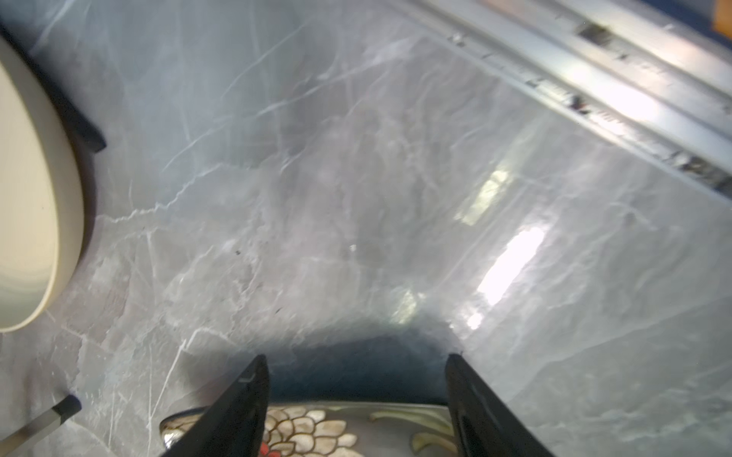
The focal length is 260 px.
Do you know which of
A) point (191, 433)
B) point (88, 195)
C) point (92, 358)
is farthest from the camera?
point (92, 358)

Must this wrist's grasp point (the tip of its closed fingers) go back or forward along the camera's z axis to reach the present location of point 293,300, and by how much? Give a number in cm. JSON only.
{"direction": "forward", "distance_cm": 5.7}

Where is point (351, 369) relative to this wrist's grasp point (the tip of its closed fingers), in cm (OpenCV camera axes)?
(-0.3, 3.3, 6.0)

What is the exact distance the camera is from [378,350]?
147 millimetres

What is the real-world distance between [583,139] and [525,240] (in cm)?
4.5

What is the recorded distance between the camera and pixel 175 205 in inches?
6.12

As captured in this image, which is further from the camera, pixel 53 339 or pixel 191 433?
pixel 53 339

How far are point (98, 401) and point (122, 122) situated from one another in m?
0.220

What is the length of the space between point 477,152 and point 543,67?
0.129 feet

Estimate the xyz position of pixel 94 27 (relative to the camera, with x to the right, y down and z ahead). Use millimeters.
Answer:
(-146, -101, 142)

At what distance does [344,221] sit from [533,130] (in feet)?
0.303

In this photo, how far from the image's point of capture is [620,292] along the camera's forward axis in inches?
4.48

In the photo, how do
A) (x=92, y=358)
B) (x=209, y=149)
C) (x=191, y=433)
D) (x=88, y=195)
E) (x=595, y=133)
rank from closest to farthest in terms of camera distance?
(x=191, y=433) → (x=595, y=133) → (x=209, y=149) → (x=88, y=195) → (x=92, y=358)

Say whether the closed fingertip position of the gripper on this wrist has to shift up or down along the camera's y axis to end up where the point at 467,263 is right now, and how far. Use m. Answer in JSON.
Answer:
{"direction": "up", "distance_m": 0.031}

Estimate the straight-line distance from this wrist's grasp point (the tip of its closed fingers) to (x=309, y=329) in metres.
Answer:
0.066

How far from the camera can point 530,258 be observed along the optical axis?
0.391 feet

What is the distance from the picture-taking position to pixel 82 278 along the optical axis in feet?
0.615

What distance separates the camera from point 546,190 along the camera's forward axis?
0.367 feet

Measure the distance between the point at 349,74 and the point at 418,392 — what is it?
163 mm

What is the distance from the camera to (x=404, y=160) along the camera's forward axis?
0.122m

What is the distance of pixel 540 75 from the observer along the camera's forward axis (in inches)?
4.16

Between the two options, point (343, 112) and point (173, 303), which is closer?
point (343, 112)

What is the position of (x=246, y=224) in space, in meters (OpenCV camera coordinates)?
(-0.064, 0.002, 0.147)

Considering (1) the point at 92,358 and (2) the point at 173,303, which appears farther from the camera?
(1) the point at 92,358

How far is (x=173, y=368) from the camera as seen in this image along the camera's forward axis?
0.610ft

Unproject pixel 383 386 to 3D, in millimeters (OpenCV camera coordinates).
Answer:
(15, 92, 152)

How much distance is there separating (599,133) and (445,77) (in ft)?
0.217
